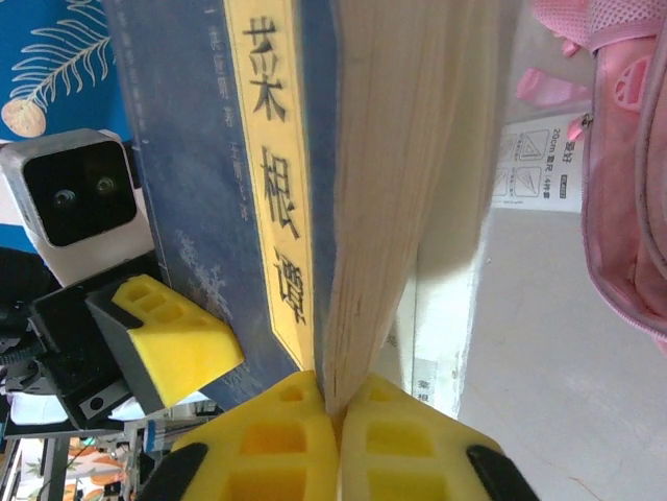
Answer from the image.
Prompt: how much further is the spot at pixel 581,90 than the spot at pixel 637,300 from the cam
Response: Around 0.095 m.

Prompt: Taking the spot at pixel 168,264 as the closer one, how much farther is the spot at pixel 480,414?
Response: Around 0.187 m.

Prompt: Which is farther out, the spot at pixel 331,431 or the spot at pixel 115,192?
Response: The spot at pixel 115,192.

